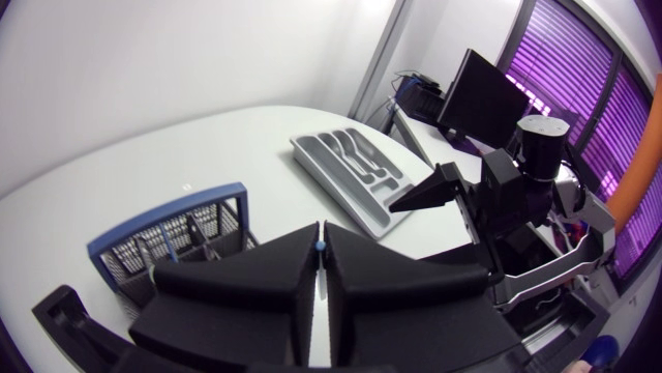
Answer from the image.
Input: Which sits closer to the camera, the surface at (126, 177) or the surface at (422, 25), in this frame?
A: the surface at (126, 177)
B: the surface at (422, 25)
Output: A
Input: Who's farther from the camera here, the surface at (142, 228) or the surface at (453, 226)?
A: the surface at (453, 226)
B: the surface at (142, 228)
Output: A
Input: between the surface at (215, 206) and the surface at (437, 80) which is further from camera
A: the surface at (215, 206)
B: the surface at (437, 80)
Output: B
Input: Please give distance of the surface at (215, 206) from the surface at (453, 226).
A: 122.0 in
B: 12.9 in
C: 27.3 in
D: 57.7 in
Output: C
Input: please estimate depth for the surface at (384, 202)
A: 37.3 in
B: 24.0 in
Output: B
